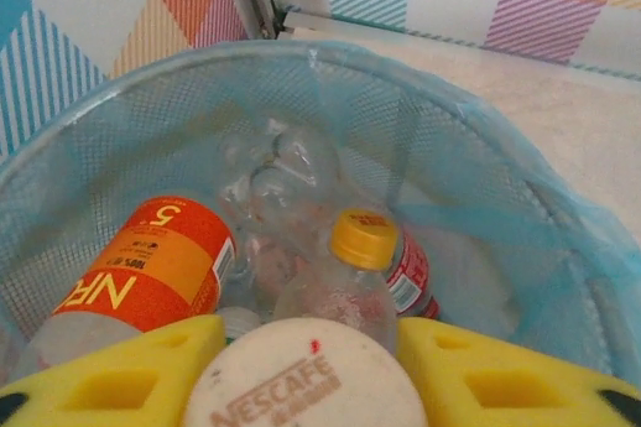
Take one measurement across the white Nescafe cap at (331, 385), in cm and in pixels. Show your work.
Real span ≈ 3.0 cm
Edge pixels: (196, 385), (412, 385)
Span in pixels = 412 − 196 = 216 px
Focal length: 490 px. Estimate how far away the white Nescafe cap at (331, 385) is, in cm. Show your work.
Distance = focal length × real span ÷ span in pixels = 490 × 3.0 ÷ 216 = 6.8 cm
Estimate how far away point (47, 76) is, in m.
0.313
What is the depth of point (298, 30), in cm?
56.3
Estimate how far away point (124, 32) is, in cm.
37.5
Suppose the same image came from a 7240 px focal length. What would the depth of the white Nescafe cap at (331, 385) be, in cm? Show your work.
Distance = focal length × real span ÷ span in pixels = 7240 × 3.0 ÷ 216 = 100.6 cm
